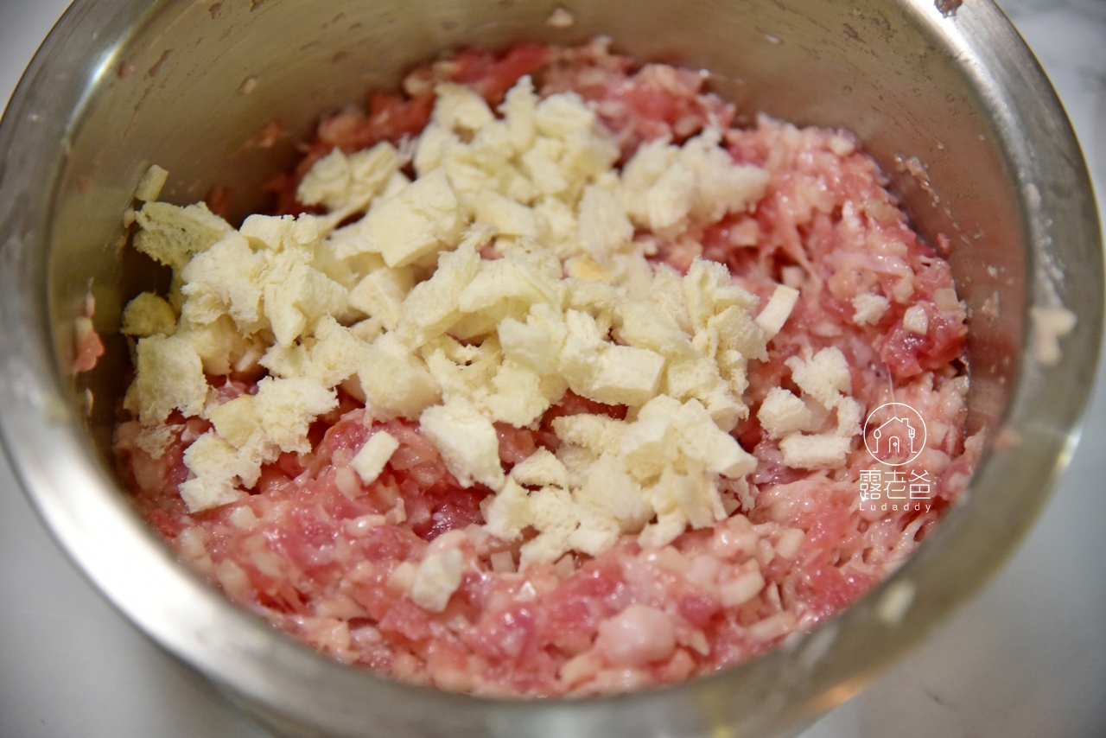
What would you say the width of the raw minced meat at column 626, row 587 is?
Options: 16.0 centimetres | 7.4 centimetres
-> 16.0 centimetres
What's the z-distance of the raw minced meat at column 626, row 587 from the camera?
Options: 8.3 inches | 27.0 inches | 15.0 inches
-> 8.3 inches
